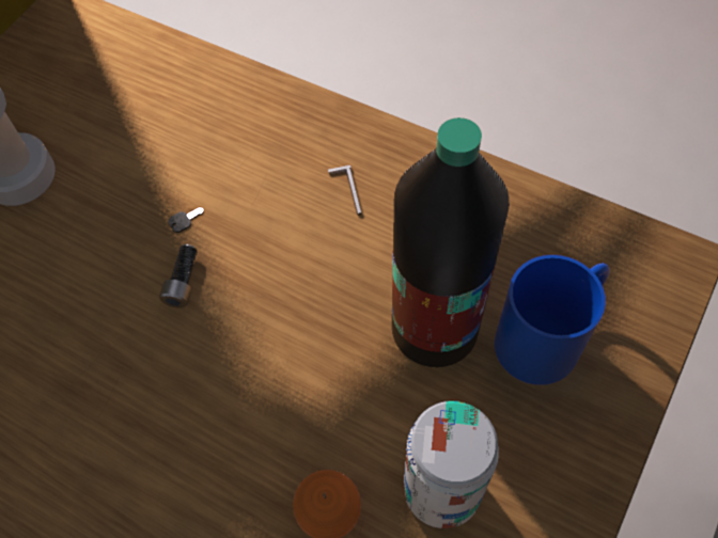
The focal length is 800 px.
is the hex key at (352, 186) more distant from the lens than the jar at (449, 463)
(Y/N)

Y

is the surface at (650, 180) more distant from the lens than the mug at (549, 309)
(Y/N)

Y

is the surface at (190, 117) more distant from the lens than the surface at (298, 509)
(Y/N)

Y

is the surface at (635, 235) more distant from the lens than the surface at (421, 342)
(Y/N)

Y

